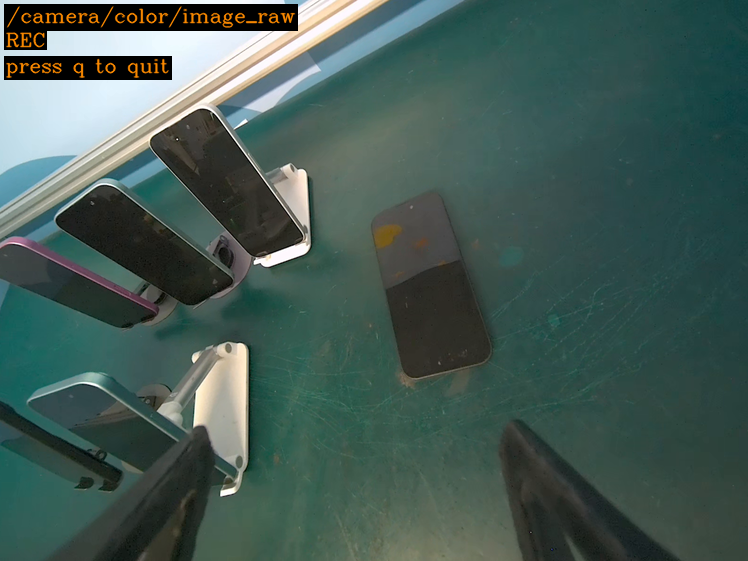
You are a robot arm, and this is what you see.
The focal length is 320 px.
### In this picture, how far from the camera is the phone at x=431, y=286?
I'd say 26.6 centimeters.

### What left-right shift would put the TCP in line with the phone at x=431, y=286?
Best guess: 7.1 centimeters right.

